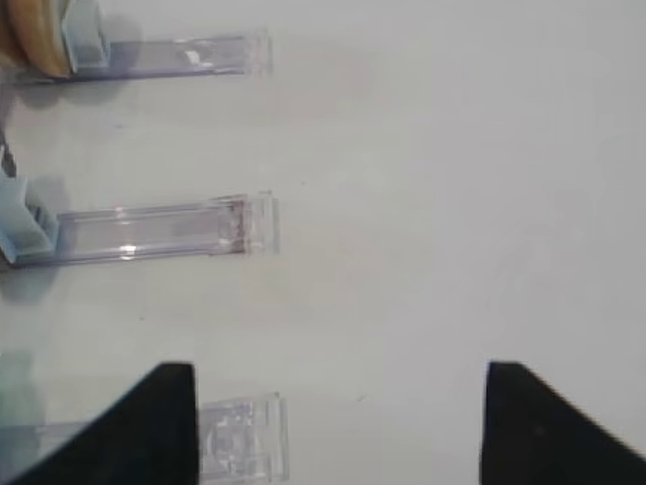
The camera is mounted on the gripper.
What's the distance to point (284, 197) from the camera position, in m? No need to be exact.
I'd estimate 0.41 metres.

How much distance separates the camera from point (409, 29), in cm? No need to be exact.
Approximately 51 centimetres.

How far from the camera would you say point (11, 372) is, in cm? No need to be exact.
Close to 35 centimetres.

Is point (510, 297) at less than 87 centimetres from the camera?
Yes.

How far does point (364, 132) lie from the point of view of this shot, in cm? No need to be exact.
Point (364, 132) sits about 44 centimetres away.

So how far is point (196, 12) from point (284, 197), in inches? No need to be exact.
The distance is about 7 inches.

